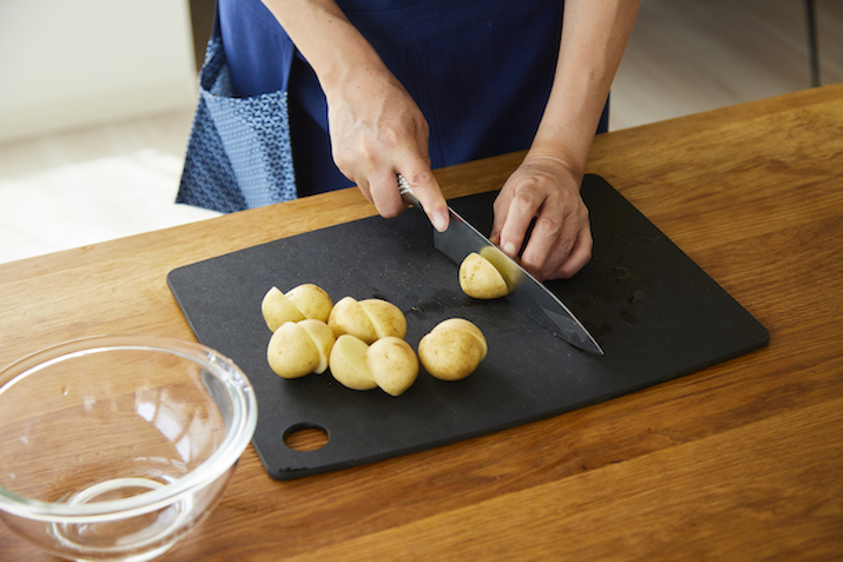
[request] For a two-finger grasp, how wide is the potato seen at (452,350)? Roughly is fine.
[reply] 2 inches
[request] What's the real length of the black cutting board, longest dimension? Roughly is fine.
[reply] 17 inches
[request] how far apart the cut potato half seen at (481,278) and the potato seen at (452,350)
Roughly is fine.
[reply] 4 inches
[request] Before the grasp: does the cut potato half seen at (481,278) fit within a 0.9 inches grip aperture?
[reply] Nope
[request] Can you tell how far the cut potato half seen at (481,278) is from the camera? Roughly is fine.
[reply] 35 inches
